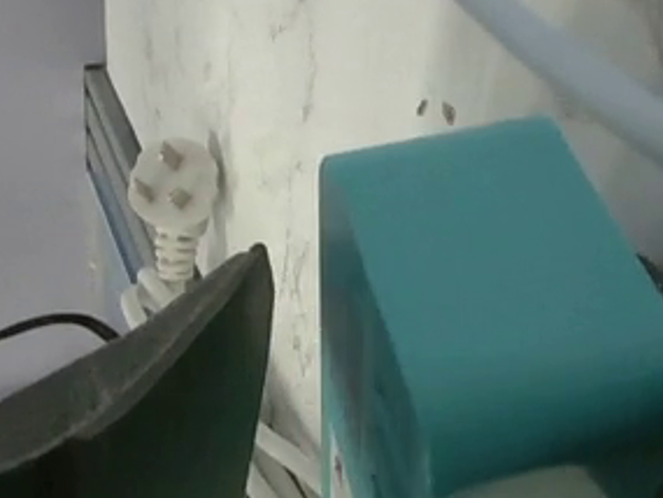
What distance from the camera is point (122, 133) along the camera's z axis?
1.759 ft

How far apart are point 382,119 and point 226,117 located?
13.0cm

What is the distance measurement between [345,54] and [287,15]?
4.2 centimetres

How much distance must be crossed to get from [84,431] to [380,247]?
1.92 inches

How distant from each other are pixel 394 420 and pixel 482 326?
0.061ft

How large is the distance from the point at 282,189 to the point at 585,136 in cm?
15.8

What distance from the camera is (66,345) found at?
747 mm

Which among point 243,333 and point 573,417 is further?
point 243,333

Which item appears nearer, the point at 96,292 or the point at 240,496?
the point at 240,496

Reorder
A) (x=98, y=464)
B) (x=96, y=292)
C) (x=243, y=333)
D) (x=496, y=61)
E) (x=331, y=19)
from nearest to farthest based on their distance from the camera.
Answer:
(x=98, y=464) < (x=243, y=333) < (x=496, y=61) < (x=331, y=19) < (x=96, y=292)

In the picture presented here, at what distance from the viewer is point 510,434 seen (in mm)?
105

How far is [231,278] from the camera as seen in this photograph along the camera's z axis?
5.36 inches

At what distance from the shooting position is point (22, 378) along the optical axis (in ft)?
2.457

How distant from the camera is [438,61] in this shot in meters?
0.194

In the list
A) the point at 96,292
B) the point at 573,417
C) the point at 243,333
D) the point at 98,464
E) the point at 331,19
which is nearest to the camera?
the point at 98,464

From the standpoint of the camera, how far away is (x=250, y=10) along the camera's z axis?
0.975 feet

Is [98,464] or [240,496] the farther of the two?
[240,496]

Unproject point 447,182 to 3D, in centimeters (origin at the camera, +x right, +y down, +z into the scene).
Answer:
(1.7, -0.9, 12.9)

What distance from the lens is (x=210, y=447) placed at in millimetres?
121

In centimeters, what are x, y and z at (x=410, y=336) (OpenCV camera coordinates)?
(1.0, 1.0, 11.2)

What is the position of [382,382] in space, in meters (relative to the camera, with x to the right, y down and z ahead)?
(0.007, 0.017, 0.122)

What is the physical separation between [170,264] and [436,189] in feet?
0.846

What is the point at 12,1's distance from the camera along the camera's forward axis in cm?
55.7
